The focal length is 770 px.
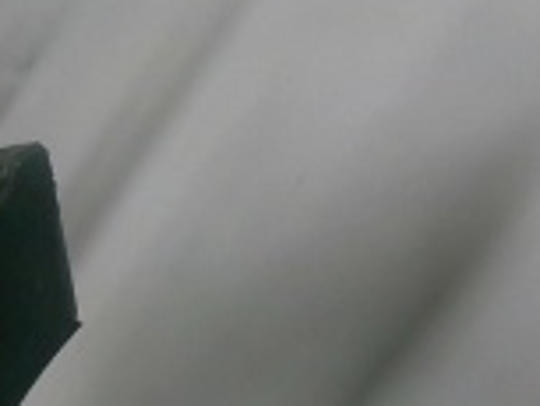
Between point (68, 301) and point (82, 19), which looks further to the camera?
point (82, 19)

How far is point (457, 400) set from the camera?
0.464 feet

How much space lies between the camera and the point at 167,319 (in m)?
0.137

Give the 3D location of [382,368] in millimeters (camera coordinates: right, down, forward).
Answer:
(21, 31, 139)

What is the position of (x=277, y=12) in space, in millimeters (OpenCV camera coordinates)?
(2, -30, 122)

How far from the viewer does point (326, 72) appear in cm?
12.5

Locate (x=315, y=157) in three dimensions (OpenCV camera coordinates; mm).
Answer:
(8, -8, 129)

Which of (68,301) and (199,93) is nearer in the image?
(68,301)

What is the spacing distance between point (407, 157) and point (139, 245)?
0.047m

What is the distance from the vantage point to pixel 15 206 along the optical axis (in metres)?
0.084

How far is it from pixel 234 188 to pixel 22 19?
4.0 centimetres

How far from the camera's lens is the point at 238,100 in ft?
0.414

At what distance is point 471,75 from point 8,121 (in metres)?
0.073

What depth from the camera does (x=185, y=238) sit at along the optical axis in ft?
0.435

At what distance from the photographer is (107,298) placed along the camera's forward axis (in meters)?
0.135

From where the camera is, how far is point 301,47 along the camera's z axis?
12.4cm

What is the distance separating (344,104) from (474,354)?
5.3 centimetres

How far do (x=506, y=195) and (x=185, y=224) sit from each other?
5.5 cm

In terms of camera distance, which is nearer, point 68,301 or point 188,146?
point 68,301

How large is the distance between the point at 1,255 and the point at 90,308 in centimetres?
5.6

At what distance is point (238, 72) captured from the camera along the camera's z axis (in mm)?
125
